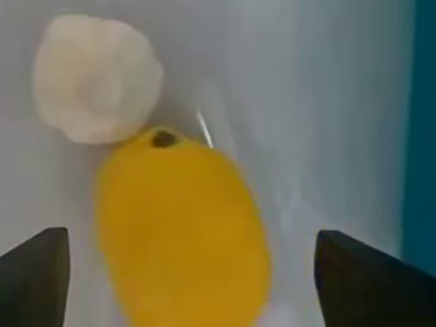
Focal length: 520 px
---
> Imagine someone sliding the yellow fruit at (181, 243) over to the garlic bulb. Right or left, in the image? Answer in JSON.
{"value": "left"}
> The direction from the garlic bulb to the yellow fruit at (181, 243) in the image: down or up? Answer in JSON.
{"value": "down"}
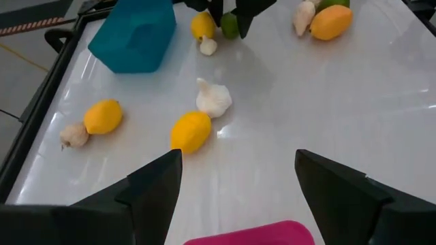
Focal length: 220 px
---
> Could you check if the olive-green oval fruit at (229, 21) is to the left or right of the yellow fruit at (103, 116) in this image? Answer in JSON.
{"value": "right"}
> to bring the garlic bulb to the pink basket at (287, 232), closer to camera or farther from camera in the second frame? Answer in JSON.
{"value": "closer"}
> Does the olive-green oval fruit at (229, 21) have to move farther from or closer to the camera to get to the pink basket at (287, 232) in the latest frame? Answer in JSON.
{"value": "closer"}
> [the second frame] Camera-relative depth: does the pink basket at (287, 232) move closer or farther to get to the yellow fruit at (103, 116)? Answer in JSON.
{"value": "farther"}
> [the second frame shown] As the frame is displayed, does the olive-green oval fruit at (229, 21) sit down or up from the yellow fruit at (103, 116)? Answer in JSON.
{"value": "up"}
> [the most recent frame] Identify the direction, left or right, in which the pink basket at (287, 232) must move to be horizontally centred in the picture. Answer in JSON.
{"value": "left"}
